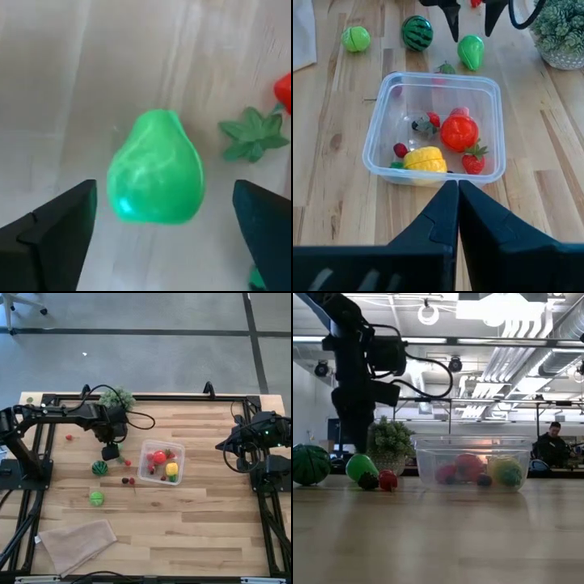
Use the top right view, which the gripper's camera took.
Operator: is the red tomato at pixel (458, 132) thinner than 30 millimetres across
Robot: no
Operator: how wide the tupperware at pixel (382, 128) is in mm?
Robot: It's about 174 millimetres across.
